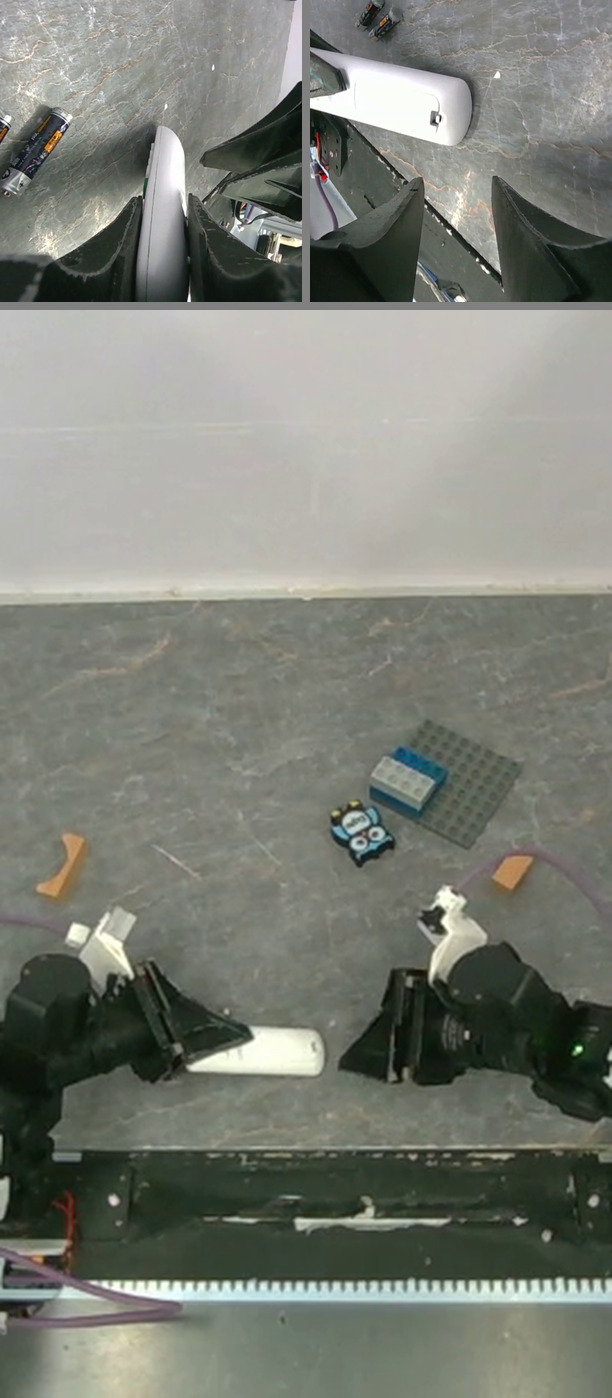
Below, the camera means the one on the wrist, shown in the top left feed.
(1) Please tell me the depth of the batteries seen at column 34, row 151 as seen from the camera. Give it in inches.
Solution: Somewhere near 4.7 inches.
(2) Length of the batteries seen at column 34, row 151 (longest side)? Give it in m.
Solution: I'd say 0.042 metres.
